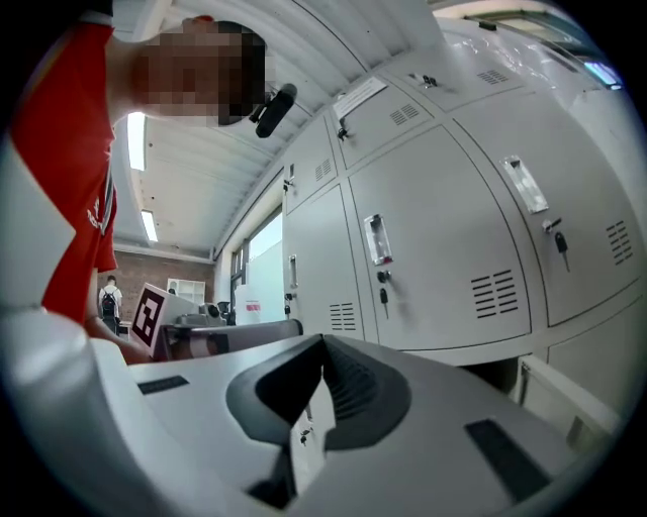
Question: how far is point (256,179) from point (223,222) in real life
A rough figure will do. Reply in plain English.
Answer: Estimated: 56 inches.

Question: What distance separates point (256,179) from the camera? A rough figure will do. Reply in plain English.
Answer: That's 80 inches.

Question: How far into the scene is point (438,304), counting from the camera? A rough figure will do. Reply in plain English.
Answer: Estimated at 8 inches.

